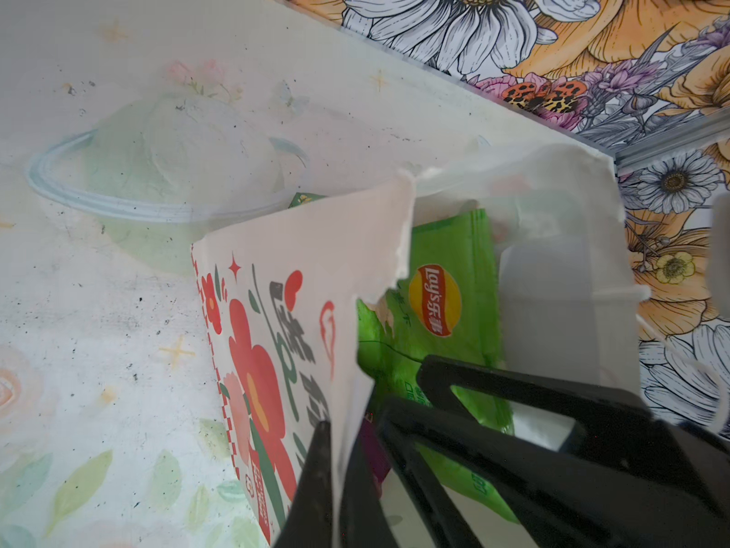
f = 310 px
- Which lies at a shorter distance from the camera: the point at x=29, y=187 or the point at x=325, y=118? Answer in a sentence.
- Of the point at x=29, y=187 and the point at x=325, y=118, the camera is closer to the point at x=29, y=187.
- Could you estimate how far the point at x=11, y=379 is from the camera? Answer in a sentence.
- In this image, the depth of the point at x=11, y=379 is roughly 23 cm.
- How far away from the viewer does the point at x=121, y=476 sit? Answer in a sentence.
- The z-distance from the camera to the point at x=121, y=476 is 26 cm.
- I'd like the distance from the camera to the point at x=2, y=326. Answer in a sentence.
- The distance from the camera to the point at x=2, y=326 is 23 cm.
- How far back from the lens is the point at x=31, y=415? Answer in a sentence.
- The point at x=31, y=415 is at a depth of 24 cm.
- Is the point at x=491, y=455 less than 4 cm out from the lens?
- no
- Let me check the distance from the point at x=29, y=187 to the point at x=11, y=379. Answer in a sentence.
- The actual distance between the point at x=29, y=187 and the point at x=11, y=379 is close to 16 cm.
